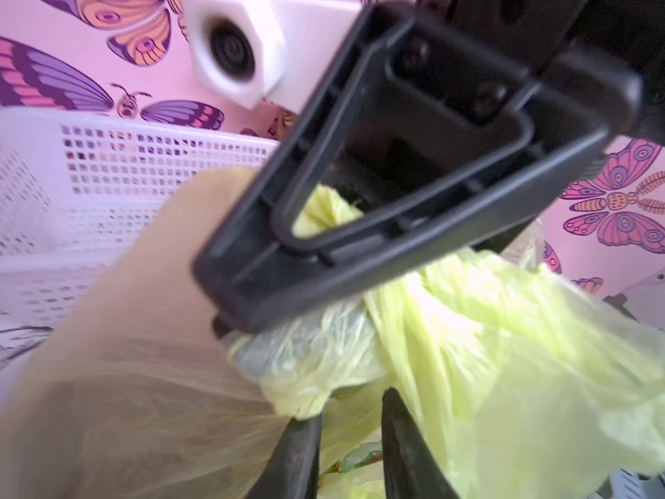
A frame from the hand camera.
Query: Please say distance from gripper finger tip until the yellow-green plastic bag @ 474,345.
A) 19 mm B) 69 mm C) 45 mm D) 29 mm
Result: C)
